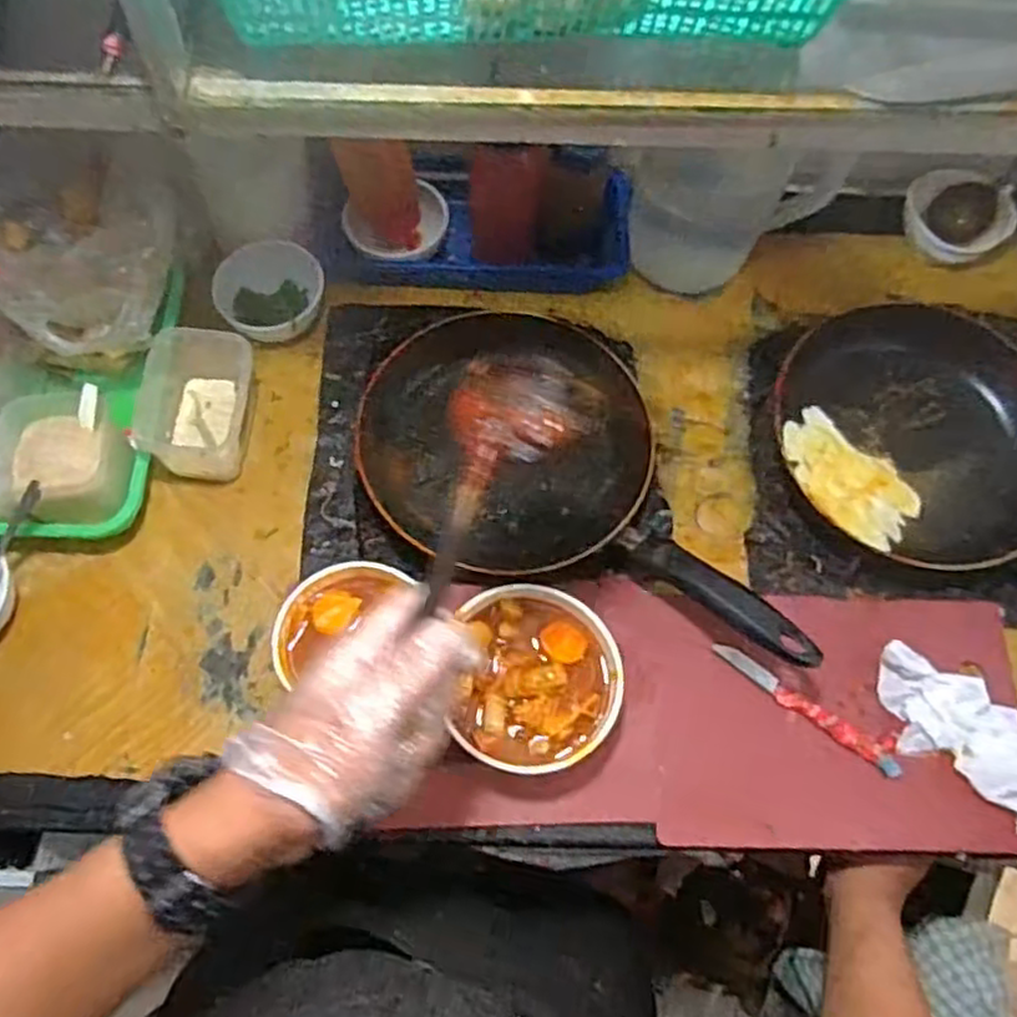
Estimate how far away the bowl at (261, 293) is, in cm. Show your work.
Edge pixels: (210, 293), (324, 293)
Actual size ≈ 10.1 cm
Size in pixels = 324 − 210 = 114 px
Focal length ≈ 790 px
Distance = focal length × actual size ÷ size in pixels = 790 × 10.1 ÷ 114 = 70.0 cm
